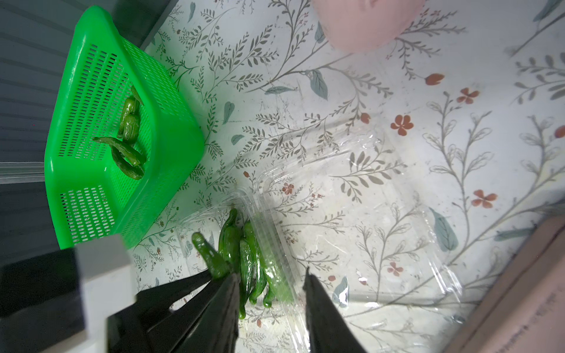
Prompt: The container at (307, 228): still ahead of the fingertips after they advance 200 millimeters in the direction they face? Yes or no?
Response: No.

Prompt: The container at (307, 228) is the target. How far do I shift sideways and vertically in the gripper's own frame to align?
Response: 37 millimeters to the right, then 69 millimeters down.

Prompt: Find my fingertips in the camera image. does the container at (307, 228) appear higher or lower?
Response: Higher.

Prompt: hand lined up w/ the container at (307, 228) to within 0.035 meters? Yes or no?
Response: No.

